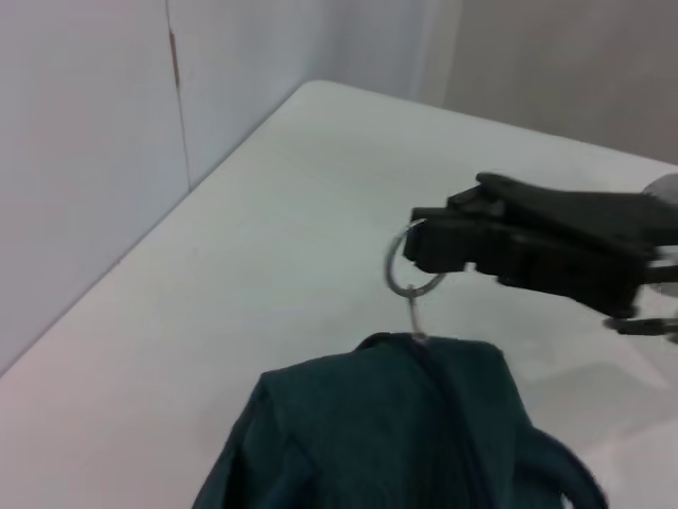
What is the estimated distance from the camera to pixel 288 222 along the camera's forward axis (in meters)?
0.572

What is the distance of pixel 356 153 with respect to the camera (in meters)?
0.658

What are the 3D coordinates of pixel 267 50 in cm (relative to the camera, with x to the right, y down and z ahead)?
(-6.4, -20.4, 63.9)

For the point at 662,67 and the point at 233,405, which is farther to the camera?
the point at 662,67

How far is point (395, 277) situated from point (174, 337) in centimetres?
18.3

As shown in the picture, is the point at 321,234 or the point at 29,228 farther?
the point at 321,234

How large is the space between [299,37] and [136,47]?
0.278 meters

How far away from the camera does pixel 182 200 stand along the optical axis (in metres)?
0.582

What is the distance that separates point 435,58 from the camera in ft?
4.207

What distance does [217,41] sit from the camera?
1.804ft

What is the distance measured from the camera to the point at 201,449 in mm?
410

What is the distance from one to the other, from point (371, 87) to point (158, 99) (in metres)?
0.544

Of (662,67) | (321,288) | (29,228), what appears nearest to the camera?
(29,228)

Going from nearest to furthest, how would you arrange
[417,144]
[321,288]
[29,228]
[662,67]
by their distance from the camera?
[29,228] → [321,288] → [417,144] → [662,67]

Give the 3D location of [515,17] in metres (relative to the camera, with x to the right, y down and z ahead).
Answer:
(0.332, -0.436, 1.184)

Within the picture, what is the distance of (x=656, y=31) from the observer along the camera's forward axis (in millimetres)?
1082

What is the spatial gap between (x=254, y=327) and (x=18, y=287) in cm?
16.1

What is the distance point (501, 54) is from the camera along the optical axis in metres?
1.259

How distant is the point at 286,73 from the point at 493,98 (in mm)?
713

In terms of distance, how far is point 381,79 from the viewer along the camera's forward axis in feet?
3.368

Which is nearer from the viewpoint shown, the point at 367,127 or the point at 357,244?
the point at 357,244

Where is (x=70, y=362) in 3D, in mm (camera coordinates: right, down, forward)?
(-180, 72, 447)

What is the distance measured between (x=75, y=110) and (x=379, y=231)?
0.269 meters
